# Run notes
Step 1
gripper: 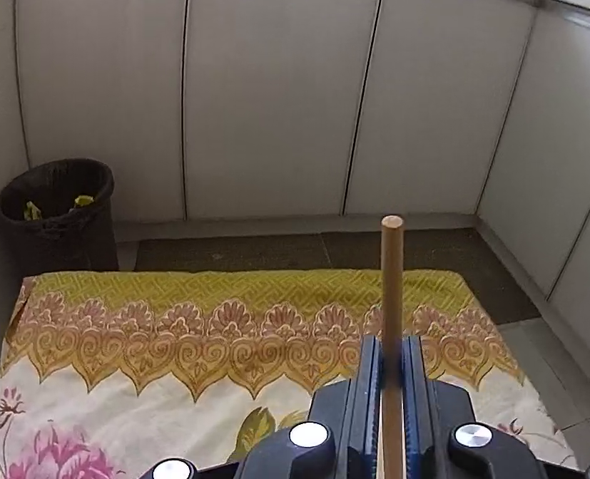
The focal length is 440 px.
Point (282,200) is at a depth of 109.8 cm.
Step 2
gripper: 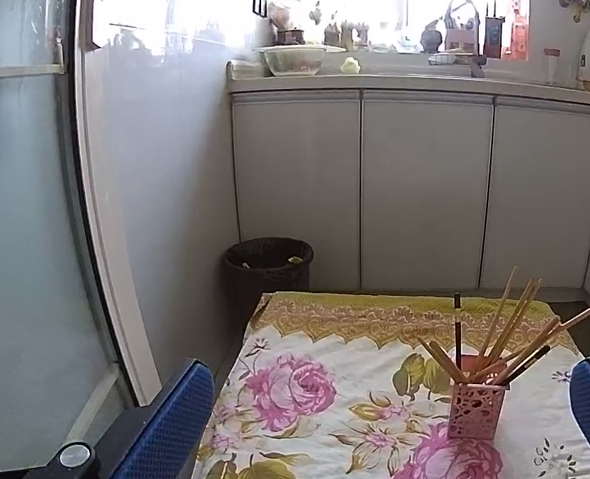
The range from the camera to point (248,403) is 64.8 cm.
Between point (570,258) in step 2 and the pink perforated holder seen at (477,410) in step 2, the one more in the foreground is the pink perforated holder seen at (477,410) in step 2.
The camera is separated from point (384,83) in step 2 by 121.0 cm.
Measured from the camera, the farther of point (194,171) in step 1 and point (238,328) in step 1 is point (194,171) in step 1.
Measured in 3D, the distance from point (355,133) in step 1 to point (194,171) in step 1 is 38.9 cm.
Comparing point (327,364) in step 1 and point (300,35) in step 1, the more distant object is point (300,35) in step 1.
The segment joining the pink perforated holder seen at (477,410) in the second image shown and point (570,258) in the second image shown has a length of 108.1 cm.
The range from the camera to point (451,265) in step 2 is 138.8 cm.
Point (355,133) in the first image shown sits 101.6 cm from the camera.
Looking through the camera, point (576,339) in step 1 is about 83.3 cm away.
